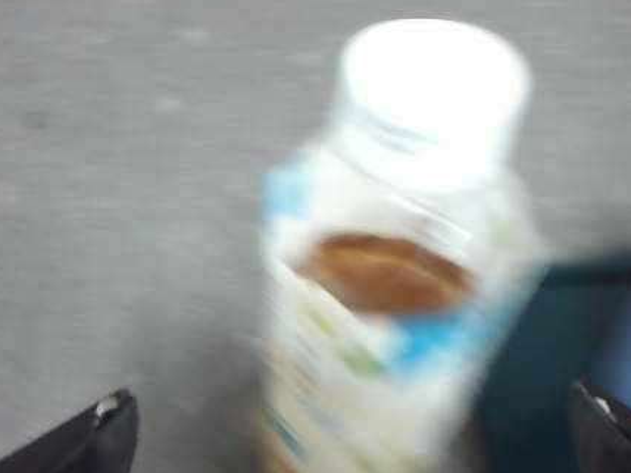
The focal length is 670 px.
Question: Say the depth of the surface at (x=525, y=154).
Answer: Approximately 42.6 cm.

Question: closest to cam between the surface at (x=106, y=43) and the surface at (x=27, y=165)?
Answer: The surface at (x=27, y=165).

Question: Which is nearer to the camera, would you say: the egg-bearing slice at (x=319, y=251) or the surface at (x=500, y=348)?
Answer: I can't find the egg-bearing slice in this picture.

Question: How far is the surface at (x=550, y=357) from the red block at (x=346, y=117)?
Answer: I don't see any red block in this image.

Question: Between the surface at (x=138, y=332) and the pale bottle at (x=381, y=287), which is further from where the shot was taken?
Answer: The surface at (x=138, y=332).

